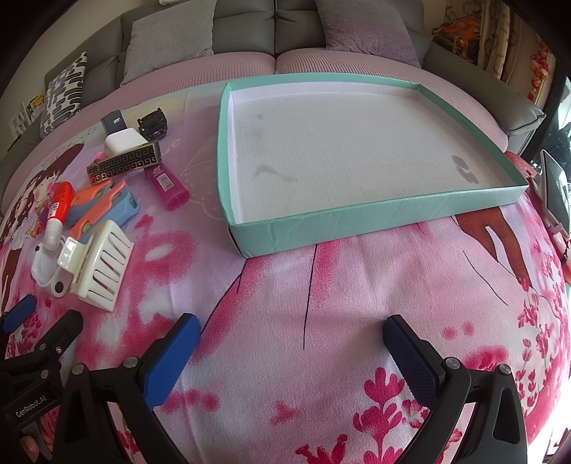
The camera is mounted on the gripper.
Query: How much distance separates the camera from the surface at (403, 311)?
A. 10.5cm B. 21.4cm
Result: A
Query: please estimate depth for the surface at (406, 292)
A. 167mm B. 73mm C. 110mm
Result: C
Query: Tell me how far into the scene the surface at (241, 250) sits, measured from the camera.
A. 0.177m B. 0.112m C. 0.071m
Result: B
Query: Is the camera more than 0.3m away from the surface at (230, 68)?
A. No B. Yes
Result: B
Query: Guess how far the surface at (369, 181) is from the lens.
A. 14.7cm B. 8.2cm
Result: A
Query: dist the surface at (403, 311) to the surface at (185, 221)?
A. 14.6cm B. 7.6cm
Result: A
